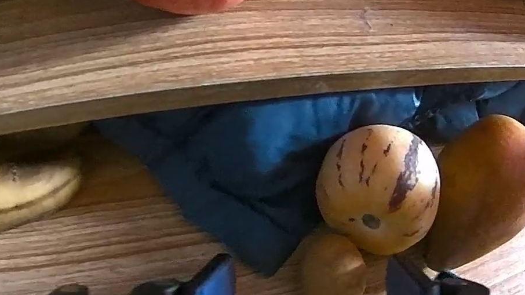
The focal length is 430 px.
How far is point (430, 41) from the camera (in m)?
0.159
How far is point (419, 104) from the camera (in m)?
0.182
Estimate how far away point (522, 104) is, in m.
0.225
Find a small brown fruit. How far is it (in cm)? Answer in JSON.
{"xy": [334, 270], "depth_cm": 15.5}
